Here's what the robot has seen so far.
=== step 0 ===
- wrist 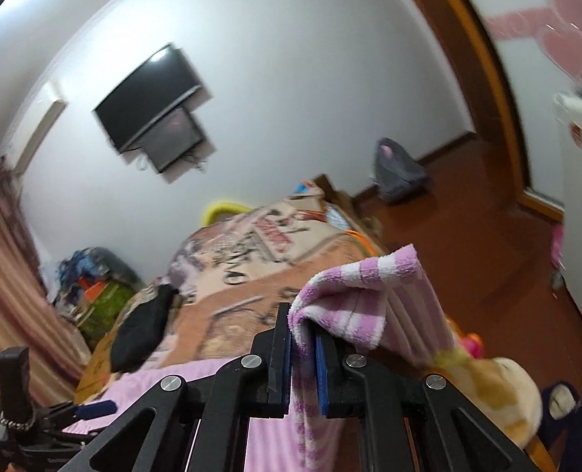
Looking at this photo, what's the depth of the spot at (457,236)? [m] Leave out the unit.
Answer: 1.04
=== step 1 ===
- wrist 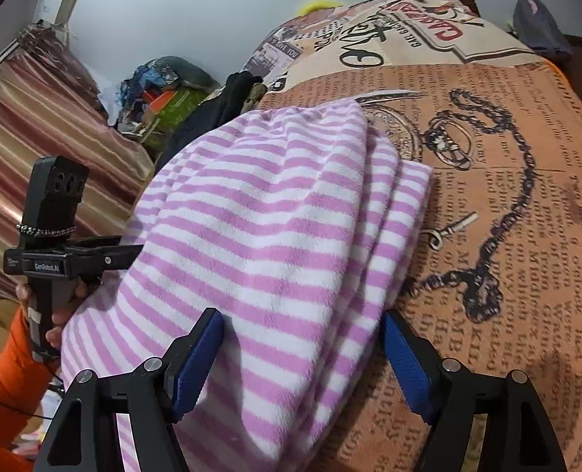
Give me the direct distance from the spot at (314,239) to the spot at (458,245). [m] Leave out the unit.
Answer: 0.09
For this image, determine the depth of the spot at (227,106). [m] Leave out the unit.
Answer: 0.38
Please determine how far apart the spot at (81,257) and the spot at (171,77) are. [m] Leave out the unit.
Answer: 1.78
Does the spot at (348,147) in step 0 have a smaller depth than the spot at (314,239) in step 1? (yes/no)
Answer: No
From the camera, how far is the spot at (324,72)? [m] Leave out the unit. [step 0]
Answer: 1.51
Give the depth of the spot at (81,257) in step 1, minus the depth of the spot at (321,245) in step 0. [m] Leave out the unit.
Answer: -0.39
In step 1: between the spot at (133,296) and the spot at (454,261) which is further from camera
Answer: spot at (133,296)
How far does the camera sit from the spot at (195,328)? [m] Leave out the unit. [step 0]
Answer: 0.48
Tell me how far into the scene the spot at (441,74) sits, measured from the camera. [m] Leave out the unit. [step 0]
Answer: 1.59
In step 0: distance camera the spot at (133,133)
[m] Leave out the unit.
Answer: 1.40
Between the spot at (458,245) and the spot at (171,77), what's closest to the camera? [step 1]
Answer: spot at (458,245)
